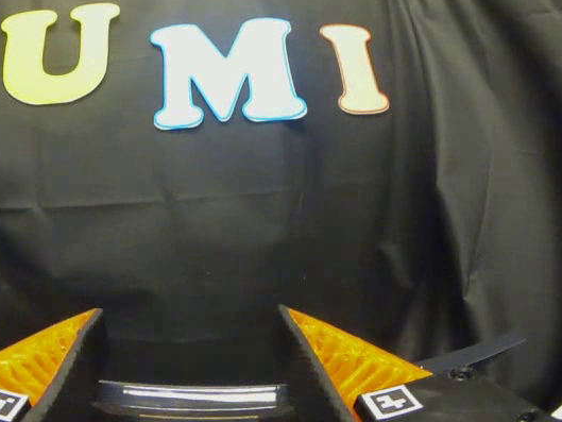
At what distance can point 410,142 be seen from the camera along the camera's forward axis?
885 millimetres

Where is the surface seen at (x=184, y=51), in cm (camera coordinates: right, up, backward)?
(-20.7, 42.3, -70.1)

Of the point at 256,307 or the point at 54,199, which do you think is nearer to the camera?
the point at 54,199

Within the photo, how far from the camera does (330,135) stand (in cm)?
82.6

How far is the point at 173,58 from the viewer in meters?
0.70

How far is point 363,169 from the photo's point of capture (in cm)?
86.6

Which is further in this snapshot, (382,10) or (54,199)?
(382,10)

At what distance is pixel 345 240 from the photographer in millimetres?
867

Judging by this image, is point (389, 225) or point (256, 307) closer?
point (256, 307)

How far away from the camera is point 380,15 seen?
2.885ft

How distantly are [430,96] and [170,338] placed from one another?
3.129ft

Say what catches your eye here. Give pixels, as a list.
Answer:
- washing machine [188,411]

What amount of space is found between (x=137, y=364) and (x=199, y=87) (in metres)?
0.78

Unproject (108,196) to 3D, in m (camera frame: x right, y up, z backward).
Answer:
(-0.369, 0.033, -0.685)

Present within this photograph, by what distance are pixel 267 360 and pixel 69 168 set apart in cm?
72.1

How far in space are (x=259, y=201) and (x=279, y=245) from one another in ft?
0.41

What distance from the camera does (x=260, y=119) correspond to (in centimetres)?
75.3

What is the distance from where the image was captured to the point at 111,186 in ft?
2.25
